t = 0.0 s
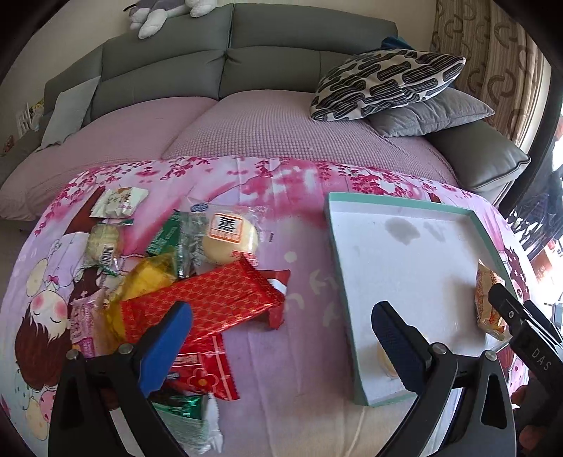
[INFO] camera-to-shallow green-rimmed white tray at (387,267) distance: 224 mm.
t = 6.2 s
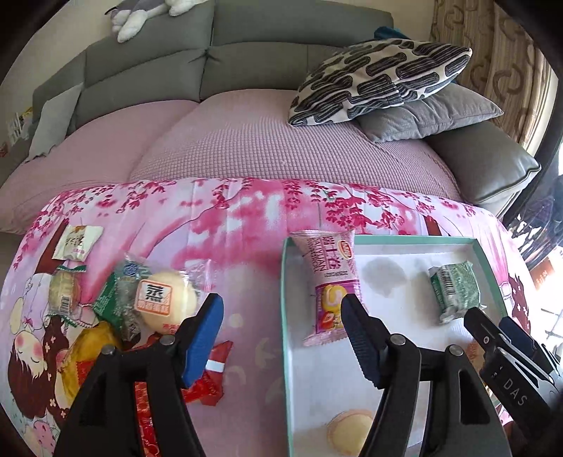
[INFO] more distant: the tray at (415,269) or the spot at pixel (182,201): The spot at pixel (182,201).
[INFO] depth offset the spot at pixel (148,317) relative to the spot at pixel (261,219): -111 mm.
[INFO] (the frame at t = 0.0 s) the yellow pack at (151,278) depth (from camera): 160 mm.
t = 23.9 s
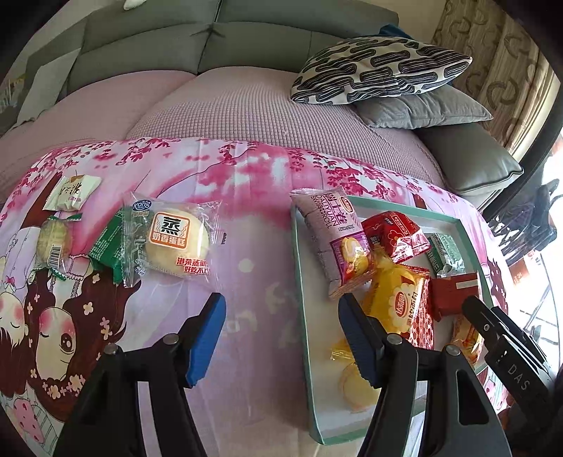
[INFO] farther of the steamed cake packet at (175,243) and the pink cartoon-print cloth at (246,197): The pink cartoon-print cloth.
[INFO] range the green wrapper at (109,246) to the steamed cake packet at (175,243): 74 mm.
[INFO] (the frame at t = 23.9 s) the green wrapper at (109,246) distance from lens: 149 mm.
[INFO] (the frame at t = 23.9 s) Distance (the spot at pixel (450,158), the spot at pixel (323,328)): 538 mm.
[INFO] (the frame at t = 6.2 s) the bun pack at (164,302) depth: 151 mm.
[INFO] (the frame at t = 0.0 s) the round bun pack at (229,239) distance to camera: 190 mm.
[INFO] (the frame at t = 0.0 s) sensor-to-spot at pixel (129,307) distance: 131 mm.
